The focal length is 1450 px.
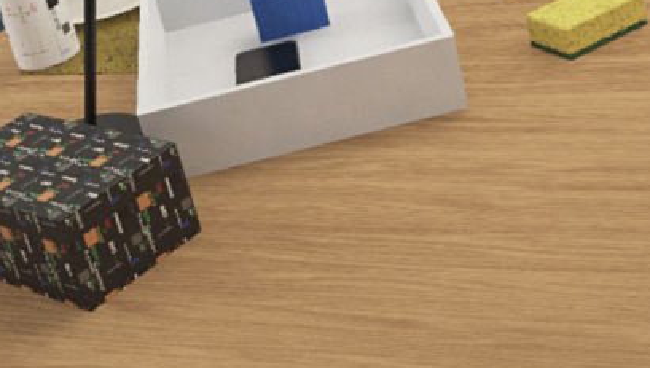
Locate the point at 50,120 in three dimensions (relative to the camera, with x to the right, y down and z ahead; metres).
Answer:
(-0.254, -0.059, 1.332)

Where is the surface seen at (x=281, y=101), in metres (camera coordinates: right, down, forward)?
(-0.041, -0.077, 1.337)

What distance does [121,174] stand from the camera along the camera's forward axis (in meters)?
1.196

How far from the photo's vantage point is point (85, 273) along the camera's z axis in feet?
3.861

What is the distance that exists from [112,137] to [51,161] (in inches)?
2.24

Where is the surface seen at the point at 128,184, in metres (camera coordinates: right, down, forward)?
(-0.163, 0.000, 1.196)

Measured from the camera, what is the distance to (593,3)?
1424mm

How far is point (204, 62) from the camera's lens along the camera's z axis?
5.244 ft

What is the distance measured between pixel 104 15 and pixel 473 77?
568 mm

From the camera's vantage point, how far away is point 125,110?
154.5 centimetres

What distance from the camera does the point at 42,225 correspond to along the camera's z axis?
116.9cm

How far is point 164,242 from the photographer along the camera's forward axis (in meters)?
1.238

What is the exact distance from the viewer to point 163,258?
1.240 meters

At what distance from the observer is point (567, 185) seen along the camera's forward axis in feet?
3.931
